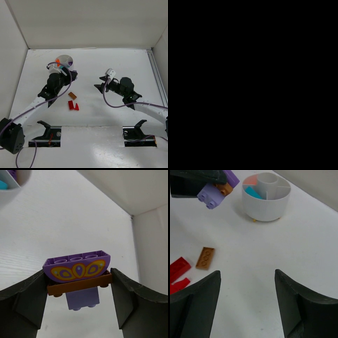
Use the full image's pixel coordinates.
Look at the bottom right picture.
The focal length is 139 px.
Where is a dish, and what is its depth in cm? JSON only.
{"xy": [267, 209], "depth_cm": 39.3}
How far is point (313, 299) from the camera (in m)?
0.070
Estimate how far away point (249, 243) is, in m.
0.406
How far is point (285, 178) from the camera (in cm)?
66.0
